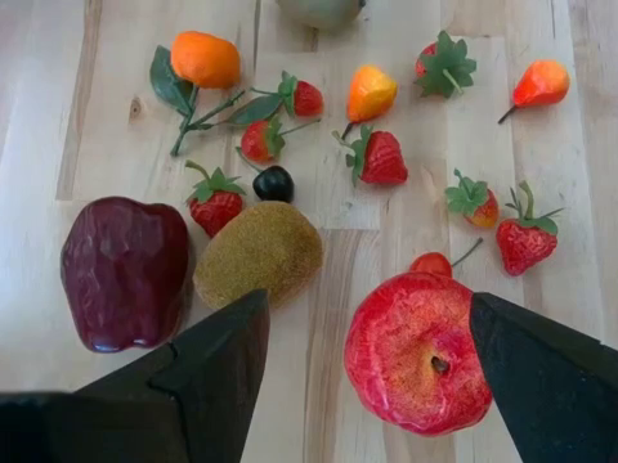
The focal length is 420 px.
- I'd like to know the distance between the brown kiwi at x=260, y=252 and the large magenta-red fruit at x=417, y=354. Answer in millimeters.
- 91mm.
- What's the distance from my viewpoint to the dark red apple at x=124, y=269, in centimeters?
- 21.3cm.
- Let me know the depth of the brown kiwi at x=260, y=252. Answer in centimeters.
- 21.4cm.
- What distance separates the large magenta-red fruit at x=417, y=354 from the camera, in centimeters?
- 18.1cm.
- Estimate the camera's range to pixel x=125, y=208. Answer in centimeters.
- 21.9cm.
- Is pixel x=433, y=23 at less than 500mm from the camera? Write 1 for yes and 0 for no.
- 1
